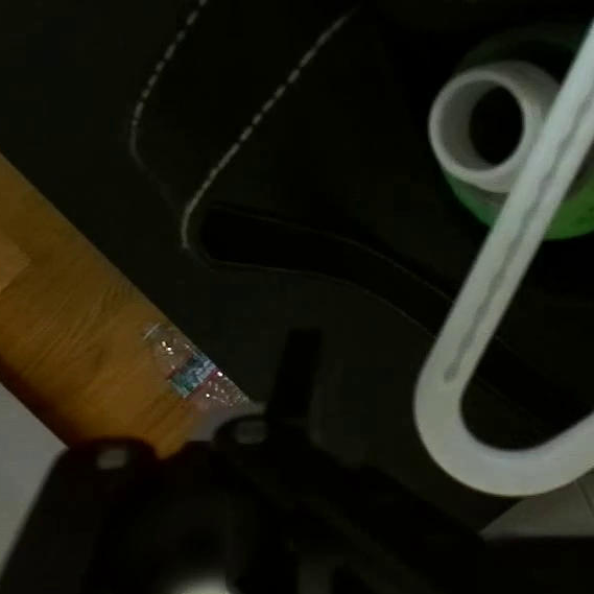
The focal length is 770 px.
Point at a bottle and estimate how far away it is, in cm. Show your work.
Position in the image: (197, 381)
Endpoints: (146, 331), (225, 408)
Span in the image = √((225 − 146)² + (408 − 331)²) = 110 px
Physical span ≈ 14.0 cm
Distance = focal length × physical span ÷ span in the image = 770 × 14.0 ÷ 110 = 98.0 cm
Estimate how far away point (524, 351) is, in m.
0.464
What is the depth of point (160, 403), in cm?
99.3
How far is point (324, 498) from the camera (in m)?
0.093
